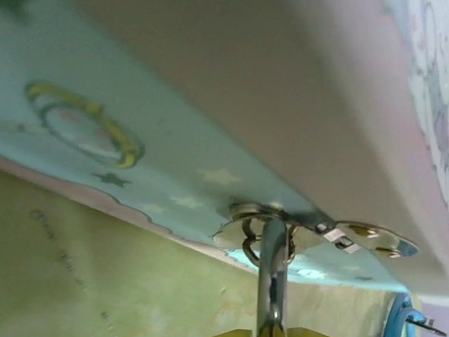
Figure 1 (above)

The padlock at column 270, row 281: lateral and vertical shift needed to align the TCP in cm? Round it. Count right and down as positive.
[0, -2]

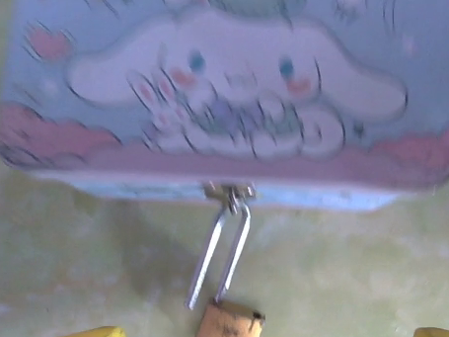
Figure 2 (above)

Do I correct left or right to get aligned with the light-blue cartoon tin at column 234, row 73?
left

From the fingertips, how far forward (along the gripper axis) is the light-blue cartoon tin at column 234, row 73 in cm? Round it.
9

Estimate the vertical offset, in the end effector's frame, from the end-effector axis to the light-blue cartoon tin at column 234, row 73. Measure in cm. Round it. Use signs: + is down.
-4

